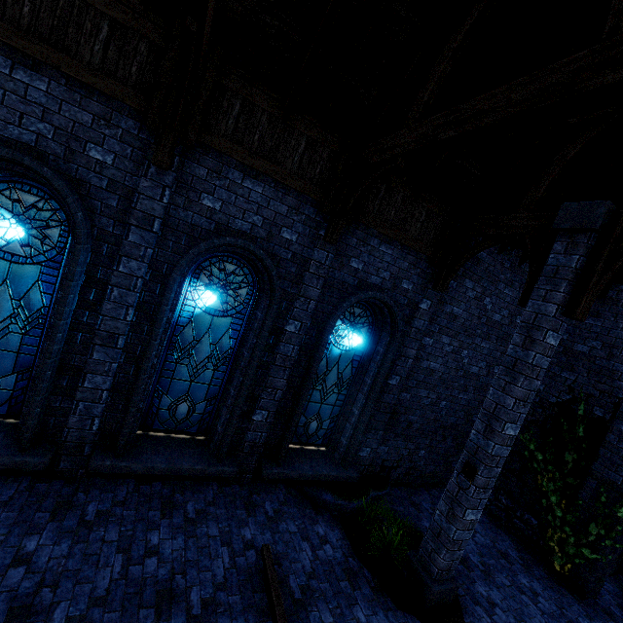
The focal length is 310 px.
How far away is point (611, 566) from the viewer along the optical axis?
7023 millimetres

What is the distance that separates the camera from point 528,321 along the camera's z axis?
5.04 metres

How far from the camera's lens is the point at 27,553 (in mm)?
3984

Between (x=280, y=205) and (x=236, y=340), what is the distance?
8.90 feet

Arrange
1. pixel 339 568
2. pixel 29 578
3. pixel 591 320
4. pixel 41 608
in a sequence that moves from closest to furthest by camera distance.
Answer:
pixel 41 608 < pixel 29 578 < pixel 339 568 < pixel 591 320

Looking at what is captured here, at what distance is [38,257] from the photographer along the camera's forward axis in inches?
185

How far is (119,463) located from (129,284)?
296cm

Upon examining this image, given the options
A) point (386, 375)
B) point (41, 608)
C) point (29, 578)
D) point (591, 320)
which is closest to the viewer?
point (41, 608)

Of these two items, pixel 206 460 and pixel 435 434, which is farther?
pixel 435 434

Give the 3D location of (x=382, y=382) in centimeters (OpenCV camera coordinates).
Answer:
(160, 160, 707)

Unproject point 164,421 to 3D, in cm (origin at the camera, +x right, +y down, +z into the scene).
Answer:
(-284, 212, 604)

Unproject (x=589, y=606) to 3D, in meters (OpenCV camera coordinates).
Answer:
(5.99, 6.36, 6.71)

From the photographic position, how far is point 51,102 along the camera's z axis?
407cm

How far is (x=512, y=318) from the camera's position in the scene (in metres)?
8.76

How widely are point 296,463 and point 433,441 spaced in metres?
4.19

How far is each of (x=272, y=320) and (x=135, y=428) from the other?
3.00 meters

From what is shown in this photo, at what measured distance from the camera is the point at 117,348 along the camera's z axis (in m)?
4.99

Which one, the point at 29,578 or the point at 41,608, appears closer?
the point at 41,608

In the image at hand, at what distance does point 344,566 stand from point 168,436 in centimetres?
397

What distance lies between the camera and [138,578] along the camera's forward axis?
4.16 meters

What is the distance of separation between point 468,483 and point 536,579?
14.2 ft

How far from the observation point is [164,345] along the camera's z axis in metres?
5.27

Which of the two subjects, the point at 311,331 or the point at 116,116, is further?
the point at 311,331
